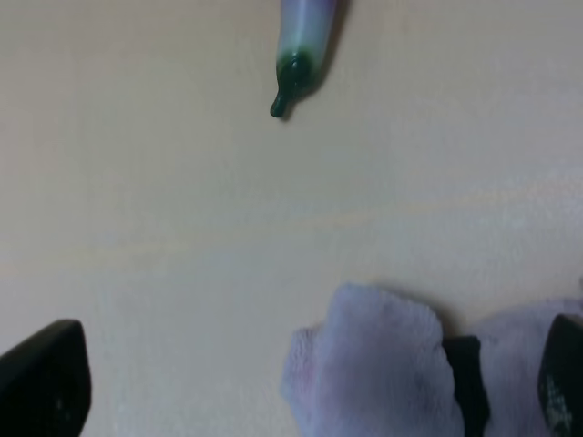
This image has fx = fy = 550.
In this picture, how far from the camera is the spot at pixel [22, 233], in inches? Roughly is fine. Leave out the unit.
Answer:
15
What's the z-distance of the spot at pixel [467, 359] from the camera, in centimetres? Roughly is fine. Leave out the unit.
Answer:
31
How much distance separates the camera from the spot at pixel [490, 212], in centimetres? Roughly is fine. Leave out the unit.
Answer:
37
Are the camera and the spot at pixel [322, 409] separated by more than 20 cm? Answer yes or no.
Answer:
yes
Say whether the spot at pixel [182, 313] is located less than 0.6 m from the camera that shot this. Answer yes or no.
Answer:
yes
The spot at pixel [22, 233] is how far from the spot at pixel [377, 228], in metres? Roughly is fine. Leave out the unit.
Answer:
0.24
